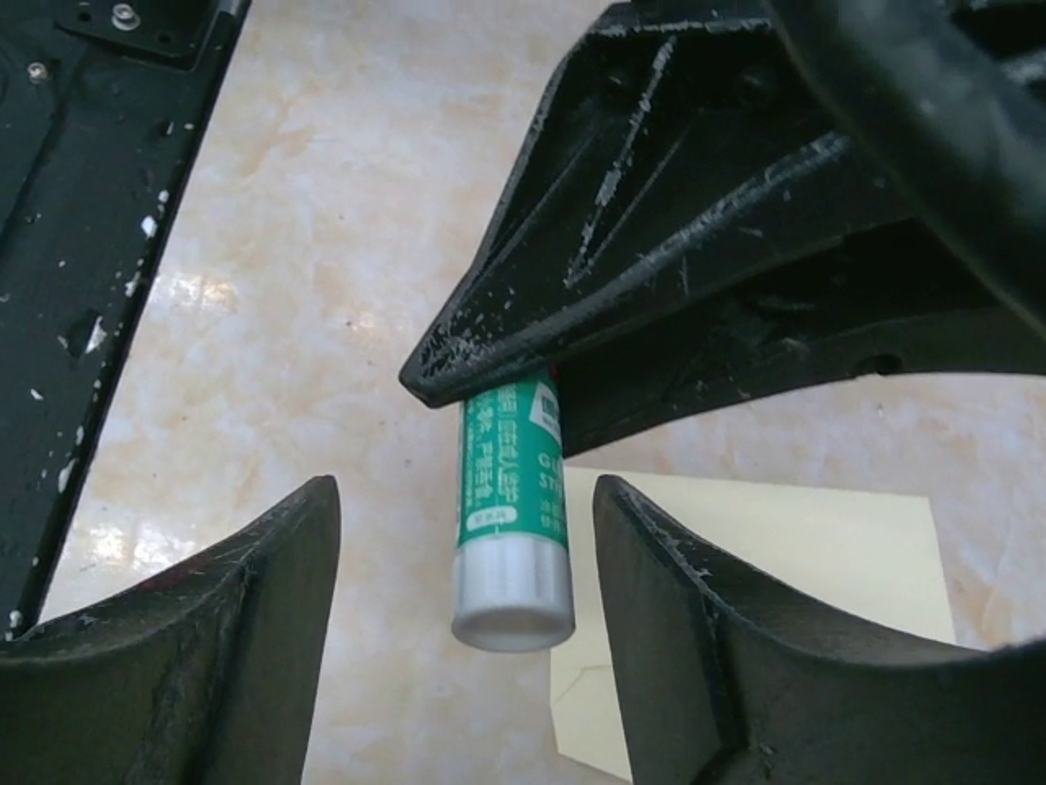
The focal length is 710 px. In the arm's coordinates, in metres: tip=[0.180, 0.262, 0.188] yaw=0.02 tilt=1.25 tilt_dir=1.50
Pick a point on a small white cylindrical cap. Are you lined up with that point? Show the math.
Small white cylindrical cap: pixel (512, 617)
Going straight down, the gripper lands at: (467, 494)
Gap right in the image ~ -0.001 m
Gap up in the image ~ -0.027 m
Image right, in the arm's axes = (cos(yaw), sin(yaw)) = (cos(0.02), sin(0.02)) = (1.000, 0.020)
Image up, in the arm's axes = (-sin(yaw), cos(yaw)) = (-0.020, 1.000)
Move = gap right * image right + gap up * image up = -0.001 * (1.000, 0.020) + (-0.027) * (-0.020, 1.000) = (0.000, -0.027) m
New position = tip + move = (0.180, 0.262) + (0.000, -0.027) = (0.180, 0.235) m
Length of the move = sqrt(0.000**2 + (-0.027)**2) = 0.027 m
Lined up (within 0.02 m)? 0.027 >= 0.02, so no
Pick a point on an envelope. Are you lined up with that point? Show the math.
Envelope: pixel (844, 543)
Going straight down, the gripper lands at: (467, 494)
Gap right in the image ~ 0.246 m
Gap up in the image ~ 0.027 m, after correcting for the viewing angle (in raw pixels, the point is below the landing spot)
Image right, in the arm's axes = (cos(yaw), sin(yaw)) = (cos(0.02), sin(0.02)) = (1.000, 0.020)
Image up, in the arm's axes = (-sin(yaw), cos(yaw)) = (-0.020, 1.000)
Move = gap right * image right + gap up * image up = 0.246 * (1.000, 0.020) + 0.027 * (-0.020, 1.000) = (0.245, 0.032) m
New position = tip + move = (0.180, 0.262) + (0.245, 0.032) = (0.425, 0.294) m
Length of the move = sqrt(0.245**2 + 0.032**2) = 0.247 m
Lined up (within 0.02 m)? 0.247 >= 0.02, so no
